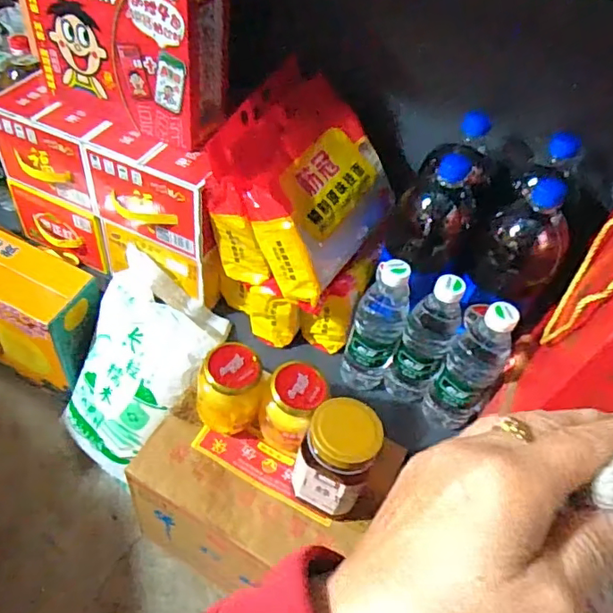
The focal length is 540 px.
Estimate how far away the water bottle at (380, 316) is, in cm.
73.6
